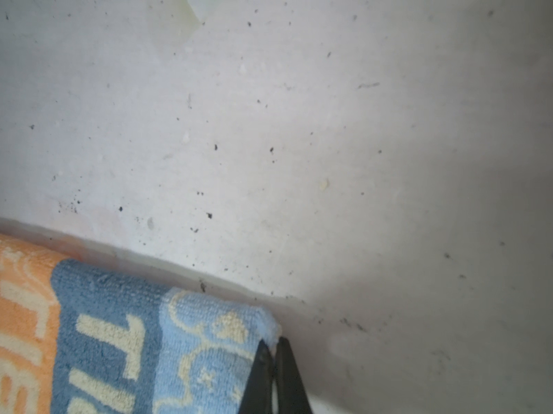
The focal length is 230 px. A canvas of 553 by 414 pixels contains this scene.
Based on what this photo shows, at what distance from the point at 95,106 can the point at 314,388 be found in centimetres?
17.0

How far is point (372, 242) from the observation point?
90mm

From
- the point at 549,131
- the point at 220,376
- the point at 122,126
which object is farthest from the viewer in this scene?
the point at 122,126

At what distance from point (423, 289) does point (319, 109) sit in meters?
0.076

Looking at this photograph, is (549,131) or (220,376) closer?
(549,131)

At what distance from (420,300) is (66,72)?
206 mm

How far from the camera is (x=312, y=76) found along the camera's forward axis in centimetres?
9.7

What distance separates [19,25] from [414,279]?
0.817 feet

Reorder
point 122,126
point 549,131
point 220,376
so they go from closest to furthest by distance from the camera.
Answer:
point 549,131 < point 220,376 < point 122,126

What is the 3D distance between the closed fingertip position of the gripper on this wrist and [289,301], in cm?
1.9

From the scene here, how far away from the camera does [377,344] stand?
89mm

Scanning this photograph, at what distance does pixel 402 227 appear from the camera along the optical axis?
0.087 metres

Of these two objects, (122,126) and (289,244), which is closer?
(289,244)

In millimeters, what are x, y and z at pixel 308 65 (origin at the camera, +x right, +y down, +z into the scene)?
(13, -54, 97)

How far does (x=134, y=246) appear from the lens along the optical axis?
119 mm

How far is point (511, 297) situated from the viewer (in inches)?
3.07

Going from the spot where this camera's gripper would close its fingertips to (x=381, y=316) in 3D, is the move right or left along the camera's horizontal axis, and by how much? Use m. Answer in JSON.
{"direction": "right", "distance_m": 0.042}

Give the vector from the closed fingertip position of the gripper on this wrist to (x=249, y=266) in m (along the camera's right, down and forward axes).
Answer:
(-0.011, -0.029, 0.011)

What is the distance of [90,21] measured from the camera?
0.129m

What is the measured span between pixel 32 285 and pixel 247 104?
0.147 metres

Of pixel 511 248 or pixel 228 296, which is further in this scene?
pixel 228 296

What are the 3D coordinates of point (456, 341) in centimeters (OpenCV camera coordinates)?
(6.5, 4.5, 8.2)

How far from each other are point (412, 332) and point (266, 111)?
10.0cm

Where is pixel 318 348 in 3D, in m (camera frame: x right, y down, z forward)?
(0.018, 0.055, 0.095)

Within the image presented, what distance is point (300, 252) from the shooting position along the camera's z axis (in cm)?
9.7

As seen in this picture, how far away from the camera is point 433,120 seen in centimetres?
8.5

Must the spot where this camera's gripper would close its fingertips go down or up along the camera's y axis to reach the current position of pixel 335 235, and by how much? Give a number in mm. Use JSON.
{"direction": "up", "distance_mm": 43}
